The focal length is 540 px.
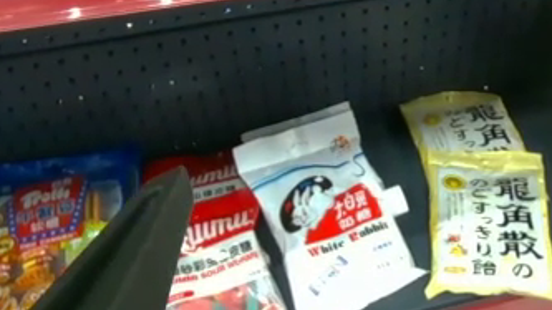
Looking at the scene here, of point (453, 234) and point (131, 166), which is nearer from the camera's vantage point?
point (453, 234)

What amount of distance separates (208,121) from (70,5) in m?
0.464

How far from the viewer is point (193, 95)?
0.653 m

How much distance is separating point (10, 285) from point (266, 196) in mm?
259

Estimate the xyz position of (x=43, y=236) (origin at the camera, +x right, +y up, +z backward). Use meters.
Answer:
(-0.234, -0.086, -0.598)

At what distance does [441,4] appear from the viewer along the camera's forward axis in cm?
61.7

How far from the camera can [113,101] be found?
0.646 meters

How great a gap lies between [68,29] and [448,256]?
0.435 metres

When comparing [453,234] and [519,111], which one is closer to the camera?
[453,234]

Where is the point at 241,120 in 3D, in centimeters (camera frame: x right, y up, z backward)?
(-3.9, 4.0, -68.6)

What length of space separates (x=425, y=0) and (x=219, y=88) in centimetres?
25.2

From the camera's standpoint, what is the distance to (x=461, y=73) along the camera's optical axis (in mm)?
685

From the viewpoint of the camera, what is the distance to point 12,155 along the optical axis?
67.3 centimetres

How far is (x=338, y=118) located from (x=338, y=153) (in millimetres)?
42

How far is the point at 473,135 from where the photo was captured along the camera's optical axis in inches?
25.14

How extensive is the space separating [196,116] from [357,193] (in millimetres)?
222

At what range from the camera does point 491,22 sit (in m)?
0.640

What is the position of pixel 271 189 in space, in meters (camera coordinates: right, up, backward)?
(-0.004, -0.038, -0.583)

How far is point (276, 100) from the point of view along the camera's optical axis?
2.213 ft

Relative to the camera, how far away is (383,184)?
626mm
